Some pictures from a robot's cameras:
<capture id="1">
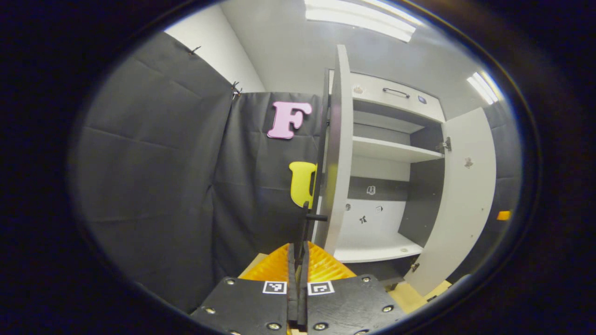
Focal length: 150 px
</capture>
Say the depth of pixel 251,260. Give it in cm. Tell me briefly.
I'd estimate 90.4cm.
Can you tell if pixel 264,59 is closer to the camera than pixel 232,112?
Nope
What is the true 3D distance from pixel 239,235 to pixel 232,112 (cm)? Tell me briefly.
roughly 105.1cm
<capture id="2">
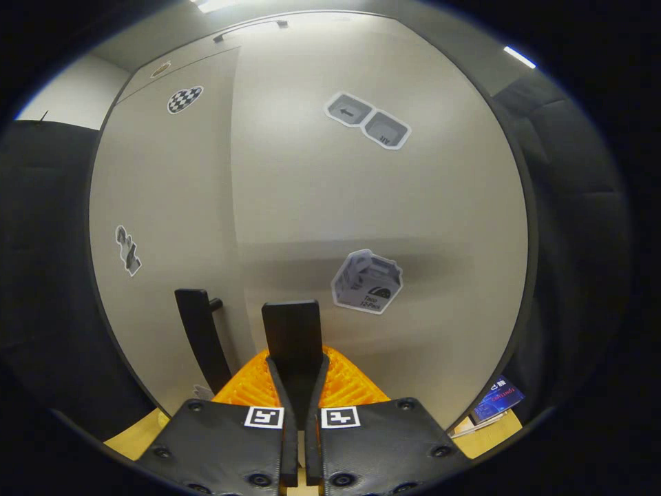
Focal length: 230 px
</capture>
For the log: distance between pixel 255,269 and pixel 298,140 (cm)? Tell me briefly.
Looks like 11.0cm.
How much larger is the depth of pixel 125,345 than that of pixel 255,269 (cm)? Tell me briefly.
Estimated 2.6cm.
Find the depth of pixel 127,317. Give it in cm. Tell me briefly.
It's roughly 16.9cm from the lens.
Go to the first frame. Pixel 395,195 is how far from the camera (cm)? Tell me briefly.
Its depth is about 68.3cm.
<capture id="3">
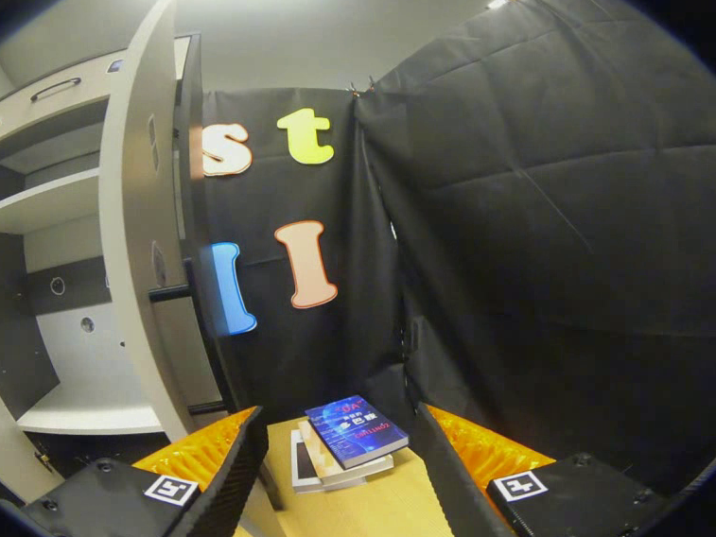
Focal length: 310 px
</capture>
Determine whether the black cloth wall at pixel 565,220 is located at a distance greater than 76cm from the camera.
Nope
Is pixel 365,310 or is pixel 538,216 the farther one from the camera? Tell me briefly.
Pixel 365,310 is further.
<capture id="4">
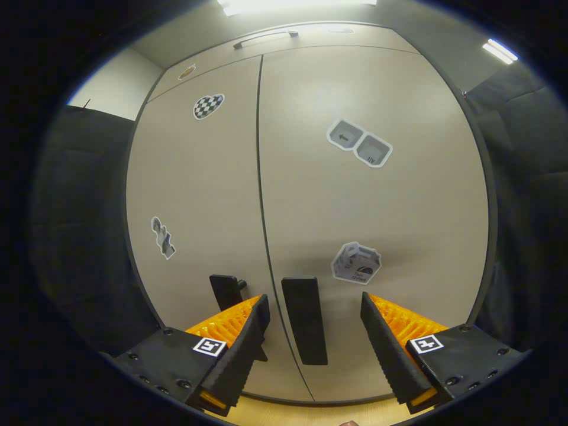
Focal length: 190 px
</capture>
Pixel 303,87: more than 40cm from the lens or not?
Nope
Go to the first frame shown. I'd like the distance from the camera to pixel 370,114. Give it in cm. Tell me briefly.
About 53.1cm.
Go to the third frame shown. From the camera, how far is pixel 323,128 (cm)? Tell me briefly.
106.2cm, roughly.
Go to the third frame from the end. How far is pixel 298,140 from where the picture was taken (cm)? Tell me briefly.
The depth is 14.2cm.
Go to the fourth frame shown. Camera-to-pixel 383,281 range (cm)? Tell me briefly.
Roughly 15.5cm.
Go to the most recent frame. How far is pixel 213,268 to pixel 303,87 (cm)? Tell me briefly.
My estimate is 25.4cm.
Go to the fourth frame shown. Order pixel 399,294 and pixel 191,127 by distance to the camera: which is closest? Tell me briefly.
Pixel 399,294 is nearer.
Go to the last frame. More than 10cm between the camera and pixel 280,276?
Yep
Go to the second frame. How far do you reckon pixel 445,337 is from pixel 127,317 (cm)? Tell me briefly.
Around 34.6cm, point to point.
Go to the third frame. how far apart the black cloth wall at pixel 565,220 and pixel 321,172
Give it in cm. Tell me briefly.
roughly 82.2cm
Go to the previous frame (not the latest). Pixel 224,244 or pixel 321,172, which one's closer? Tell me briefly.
Pixel 224,244 is nearer the lens.
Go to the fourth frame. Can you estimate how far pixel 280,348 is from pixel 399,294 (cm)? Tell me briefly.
About 16.8cm.
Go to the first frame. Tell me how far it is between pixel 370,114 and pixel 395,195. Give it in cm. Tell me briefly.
Best guess: 50.8cm.
